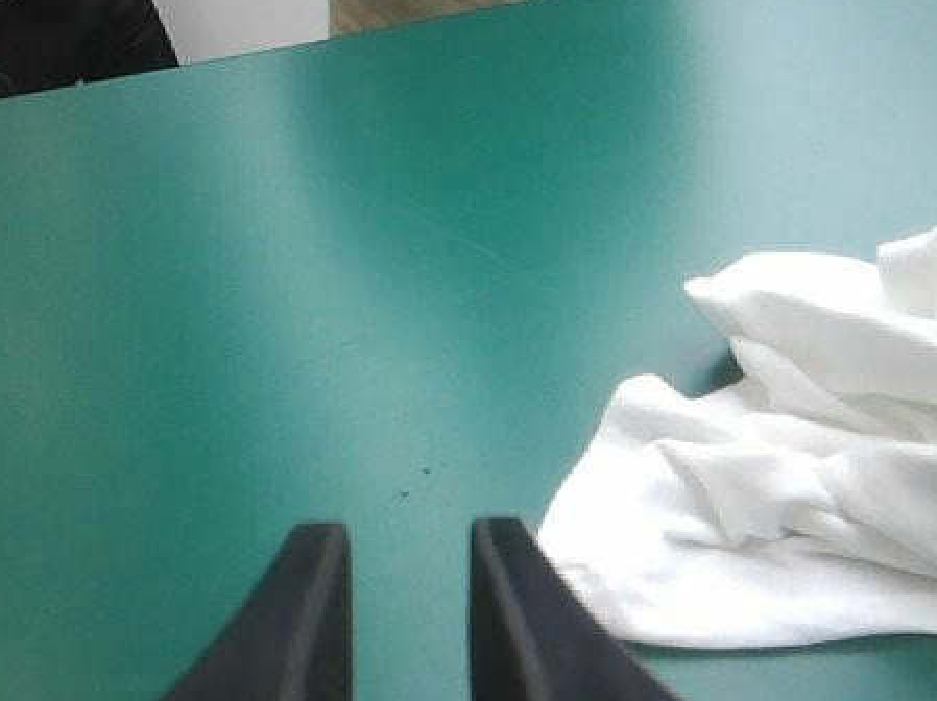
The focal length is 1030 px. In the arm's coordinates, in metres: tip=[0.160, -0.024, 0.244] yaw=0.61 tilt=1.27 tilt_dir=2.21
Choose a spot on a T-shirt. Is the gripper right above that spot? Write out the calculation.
T-shirt: at (827, 439)
Spot straight below the gripper: below the picture
Gap right in the picture ~ 0.128 m
Gap up in the picture ~ 0.176 m
Picture right, in the arm's axes = (cos(yaw), sin(yaw)) = (cos(0.61), sin(0.61)) = (0.820, 0.573)
Picture up, in the arm's axes = (-sin(yaw), cos(yaw)) = (-0.573, 0.820)
Move = gap right * picture right + gap up * picture up = 0.128 * (0.820, 0.573) + 0.176 * (-0.573, 0.820) = (0.004, 0.218) m
New position = tip + move = (0.160, -0.024) + (0.004, 0.218) = (0.164, 0.194) m
Length of the move = sqrt(0.004**2 + 0.218**2) = 0.218 m
Lined up (within 0.02 m)? 0.218 >= 0.02, so no
